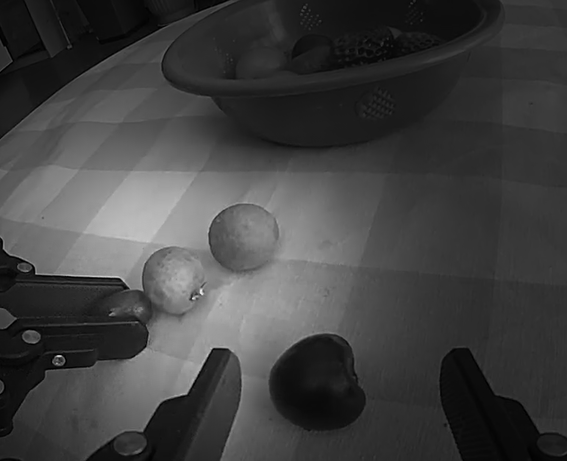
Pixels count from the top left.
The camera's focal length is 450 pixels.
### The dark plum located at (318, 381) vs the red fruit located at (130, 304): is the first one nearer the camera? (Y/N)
Y

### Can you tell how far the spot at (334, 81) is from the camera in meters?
0.169 metres

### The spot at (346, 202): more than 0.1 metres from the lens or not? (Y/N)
Y

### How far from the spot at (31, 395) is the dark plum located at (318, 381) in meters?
0.137 metres

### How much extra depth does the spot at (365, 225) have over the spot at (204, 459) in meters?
0.108 metres

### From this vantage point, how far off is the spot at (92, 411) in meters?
0.159 metres

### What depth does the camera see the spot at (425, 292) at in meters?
0.160 metres

